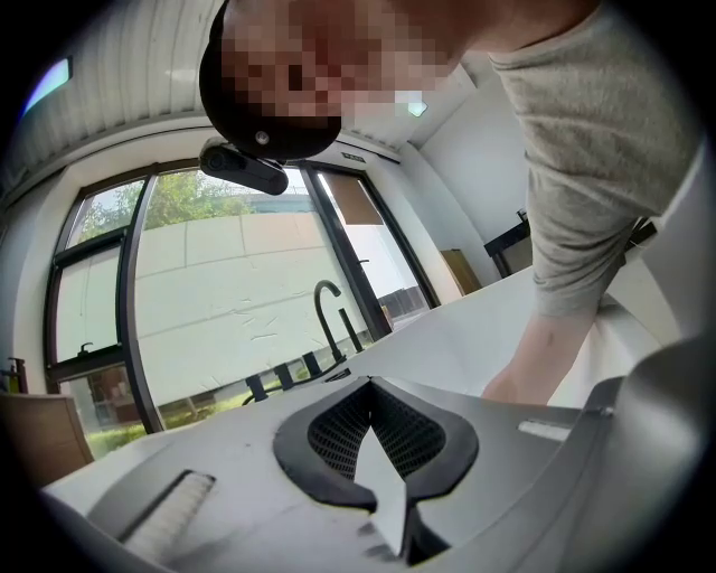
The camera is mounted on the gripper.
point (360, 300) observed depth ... 4.5 ft.
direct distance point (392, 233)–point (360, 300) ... 3.5 ft.
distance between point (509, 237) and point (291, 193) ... 7.3 ft.
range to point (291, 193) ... 4.9 ft.
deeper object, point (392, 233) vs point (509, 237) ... Point (392, 233).
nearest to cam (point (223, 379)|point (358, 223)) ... Point (223, 379).
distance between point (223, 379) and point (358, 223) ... 5.8 ft.
